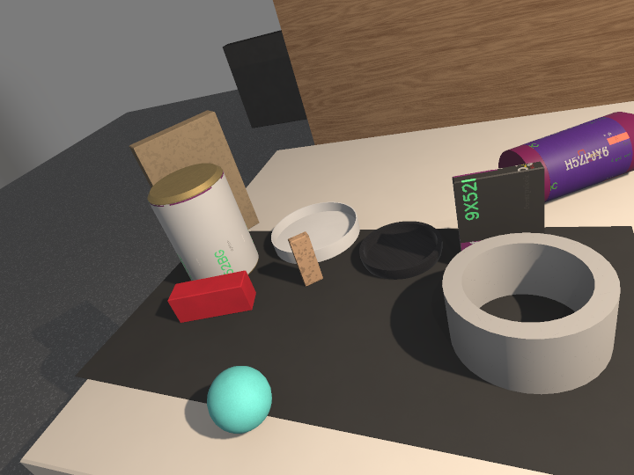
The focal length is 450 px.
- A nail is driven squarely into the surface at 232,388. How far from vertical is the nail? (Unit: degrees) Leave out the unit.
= 22
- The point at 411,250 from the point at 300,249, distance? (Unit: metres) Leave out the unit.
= 0.10
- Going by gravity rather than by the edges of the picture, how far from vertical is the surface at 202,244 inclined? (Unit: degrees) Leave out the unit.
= 0
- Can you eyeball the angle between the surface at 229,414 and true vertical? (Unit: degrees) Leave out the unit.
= 27
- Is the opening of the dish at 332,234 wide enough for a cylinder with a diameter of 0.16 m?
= Nope.
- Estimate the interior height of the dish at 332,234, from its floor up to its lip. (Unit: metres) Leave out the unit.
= 0.01
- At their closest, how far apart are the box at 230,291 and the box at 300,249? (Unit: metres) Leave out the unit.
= 0.05
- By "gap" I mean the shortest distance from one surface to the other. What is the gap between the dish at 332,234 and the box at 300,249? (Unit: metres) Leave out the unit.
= 0.02
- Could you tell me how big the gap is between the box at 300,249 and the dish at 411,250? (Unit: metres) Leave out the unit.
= 0.04
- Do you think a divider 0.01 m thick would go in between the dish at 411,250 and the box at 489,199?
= Yep.
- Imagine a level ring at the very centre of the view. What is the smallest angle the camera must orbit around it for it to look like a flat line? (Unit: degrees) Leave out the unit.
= 32
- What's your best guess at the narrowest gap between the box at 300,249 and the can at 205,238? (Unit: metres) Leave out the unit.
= 0.06
